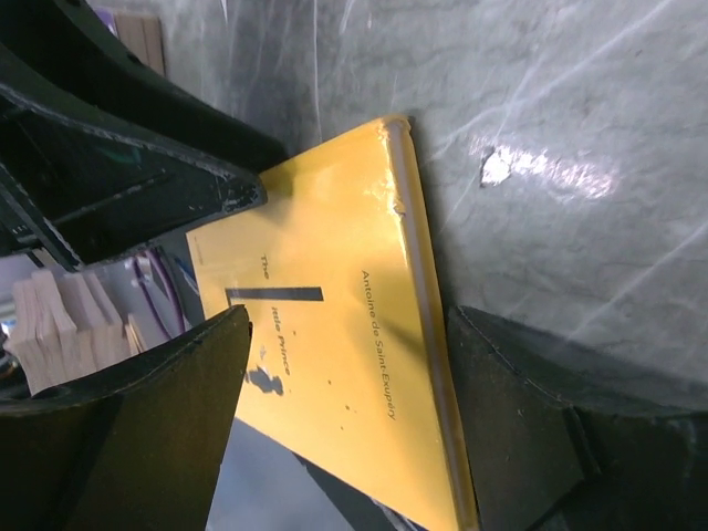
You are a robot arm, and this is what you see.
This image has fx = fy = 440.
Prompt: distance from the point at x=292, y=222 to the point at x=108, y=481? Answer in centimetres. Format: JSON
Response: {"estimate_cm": 13.0}

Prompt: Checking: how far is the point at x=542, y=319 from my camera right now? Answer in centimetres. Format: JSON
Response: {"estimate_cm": 12.4}

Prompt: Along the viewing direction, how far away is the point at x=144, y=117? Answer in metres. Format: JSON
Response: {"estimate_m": 0.195}

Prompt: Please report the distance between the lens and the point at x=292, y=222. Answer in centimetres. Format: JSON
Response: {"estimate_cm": 18.8}

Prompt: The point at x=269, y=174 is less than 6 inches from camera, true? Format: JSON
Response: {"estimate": false}

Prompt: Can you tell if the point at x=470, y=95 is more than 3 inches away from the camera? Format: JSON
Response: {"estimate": true}

